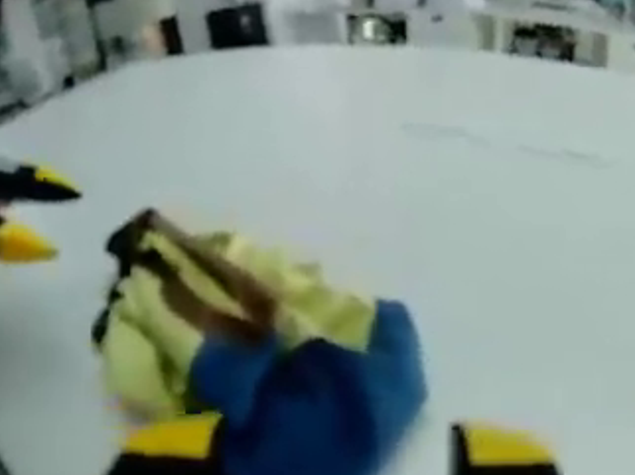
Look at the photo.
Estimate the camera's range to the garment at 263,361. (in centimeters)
20.0 centimeters
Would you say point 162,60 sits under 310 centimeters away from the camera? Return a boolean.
true
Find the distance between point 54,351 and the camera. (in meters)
0.272 meters
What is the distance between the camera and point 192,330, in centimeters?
21.2 centimeters
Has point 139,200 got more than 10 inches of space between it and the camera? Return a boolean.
true
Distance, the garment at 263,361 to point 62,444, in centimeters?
15.3 centimeters
